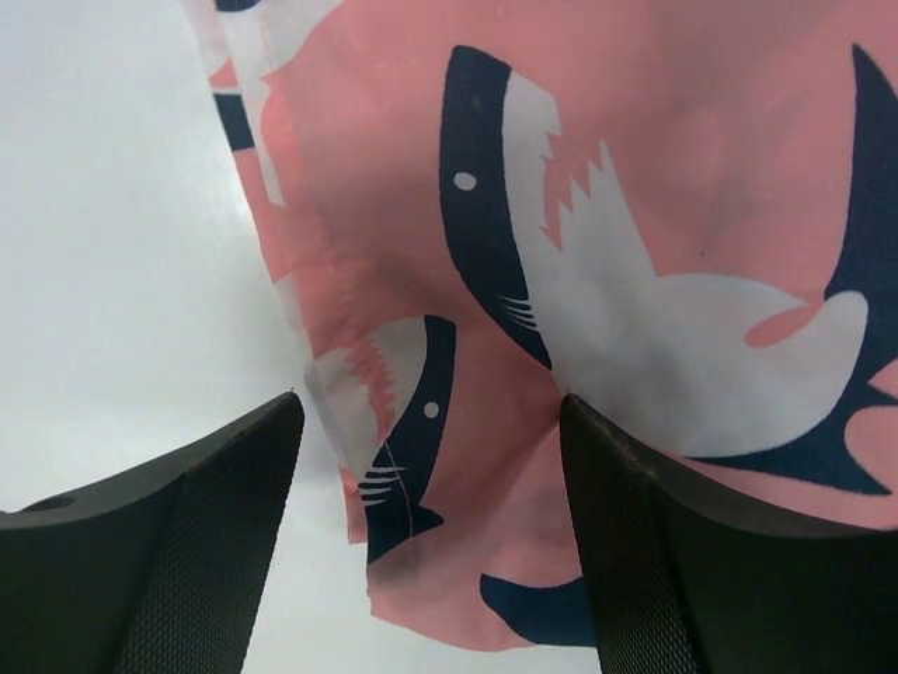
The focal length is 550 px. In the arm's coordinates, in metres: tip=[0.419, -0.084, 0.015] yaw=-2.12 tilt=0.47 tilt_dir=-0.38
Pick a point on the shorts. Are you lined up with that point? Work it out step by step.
Shorts: at (421, 464)
Spot straight below the gripper: (426, 403)
Offset right in the picture ≈ 0.000 m
Offset up in the picture ≈ -0.009 m
Picture right, in the arm's axes = (cos(yaw), sin(yaw)) = (cos(-2.12), sin(-2.12)) = (-0.522, -0.853)
Picture up, in the arm's axes = (-sin(yaw), cos(yaw)) = (0.853, -0.522)
Move = offset right · picture right + offset up · picture up = 0.000 · (-0.522, -0.853) + (-0.009) · (0.853, -0.522) = (-0.008, 0.005) m
New position = tip + move = (0.419, -0.084) + (-0.008, 0.005) = (0.411, -0.079) m
Distance to move = √((-0.008)² + 0.005²) = 0.009 m
Lined up (within 0.02 m)? 0.009 < 0.02, so yes
